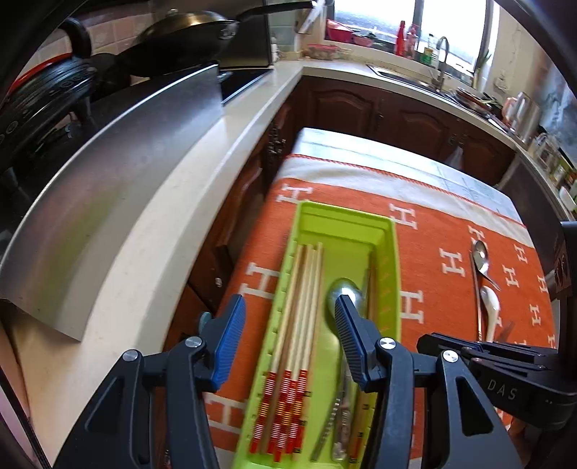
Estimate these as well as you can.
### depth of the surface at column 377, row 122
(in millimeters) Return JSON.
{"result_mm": 740}

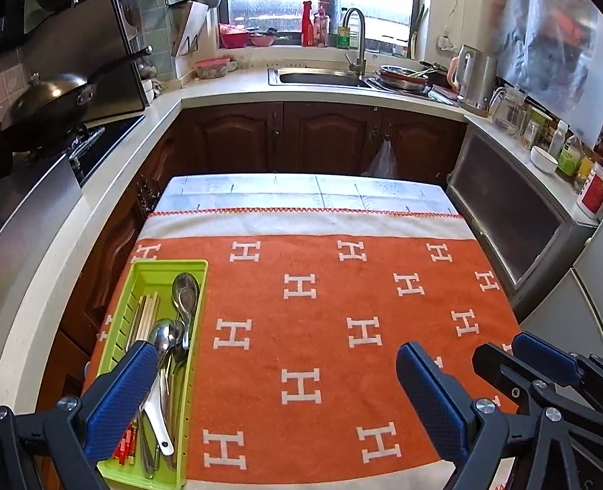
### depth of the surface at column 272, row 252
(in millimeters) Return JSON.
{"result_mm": 455}

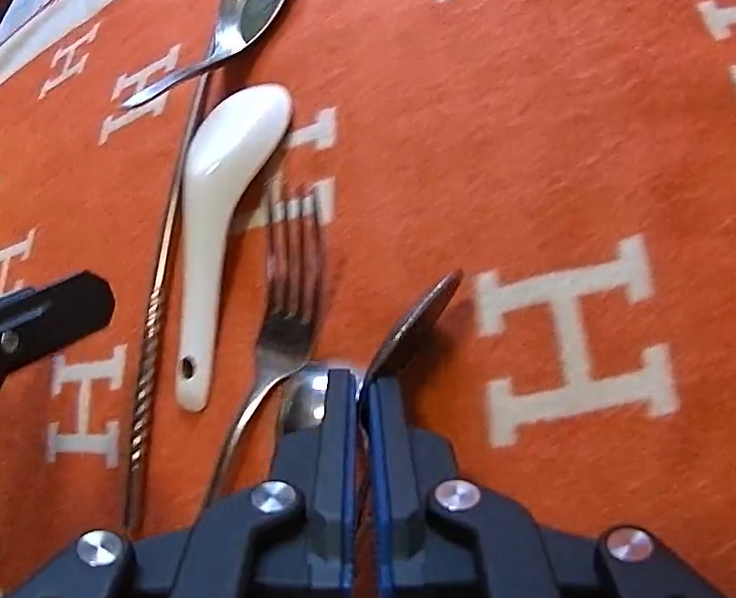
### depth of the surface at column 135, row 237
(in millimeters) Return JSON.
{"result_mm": 207}

